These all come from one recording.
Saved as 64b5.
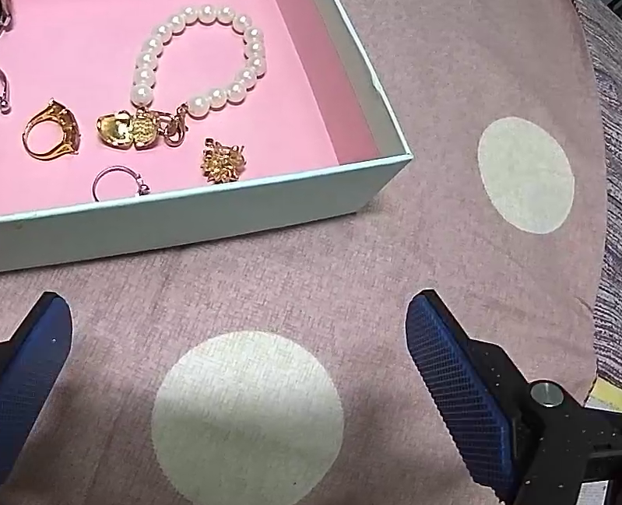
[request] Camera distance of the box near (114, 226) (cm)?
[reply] Roughly 13.6cm from the viewpoint.
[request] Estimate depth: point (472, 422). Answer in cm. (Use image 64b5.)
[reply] Estimated at 8.7cm.
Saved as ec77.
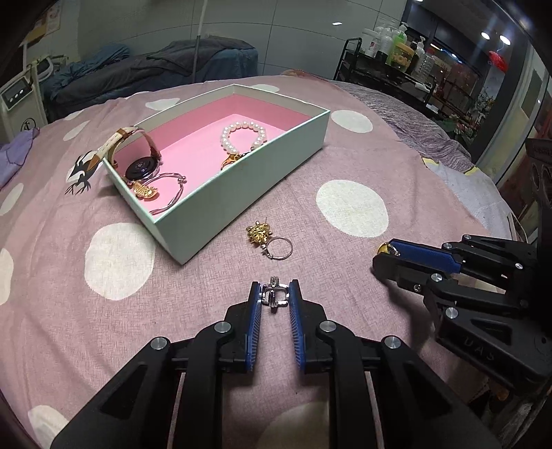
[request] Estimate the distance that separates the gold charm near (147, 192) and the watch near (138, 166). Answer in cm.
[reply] About 4.5cm.
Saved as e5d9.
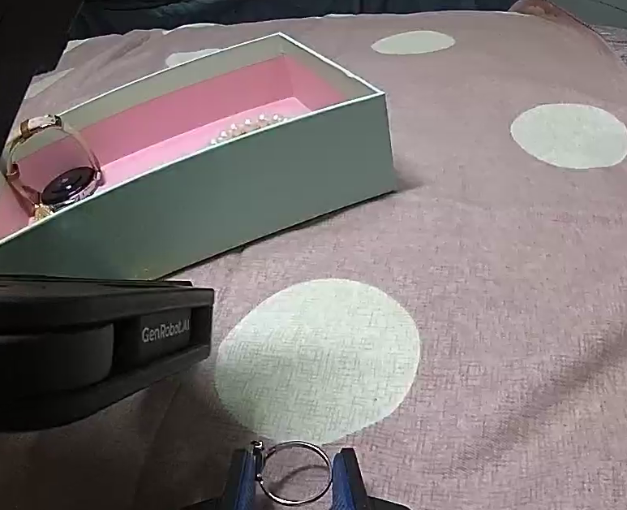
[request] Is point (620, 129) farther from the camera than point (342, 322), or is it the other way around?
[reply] Point (620, 129), it's more distant.
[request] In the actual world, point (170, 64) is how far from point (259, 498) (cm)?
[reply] Roughly 41.2cm.
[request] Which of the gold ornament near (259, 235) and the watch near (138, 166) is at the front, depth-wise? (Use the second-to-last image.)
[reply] Pretty sure it's the gold ornament.
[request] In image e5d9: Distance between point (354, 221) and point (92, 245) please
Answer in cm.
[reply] It comes to 11.1cm.
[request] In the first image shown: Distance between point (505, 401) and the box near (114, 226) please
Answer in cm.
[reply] They're about 11.6cm apart.
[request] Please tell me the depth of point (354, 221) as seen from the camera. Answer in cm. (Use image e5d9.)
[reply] That's 21.8cm.
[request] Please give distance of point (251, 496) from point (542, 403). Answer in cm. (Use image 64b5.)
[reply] It's about 11.5cm.
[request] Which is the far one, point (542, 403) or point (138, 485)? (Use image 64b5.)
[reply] Point (138, 485), it's more distant.
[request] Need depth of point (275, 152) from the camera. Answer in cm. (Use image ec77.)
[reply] Depth: 15.5cm.
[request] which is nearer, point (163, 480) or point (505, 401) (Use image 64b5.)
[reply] Point (505, 401) is nearer.
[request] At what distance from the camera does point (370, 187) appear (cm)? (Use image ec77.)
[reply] Roughly 19.6cm.
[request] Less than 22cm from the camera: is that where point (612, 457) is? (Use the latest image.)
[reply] yes
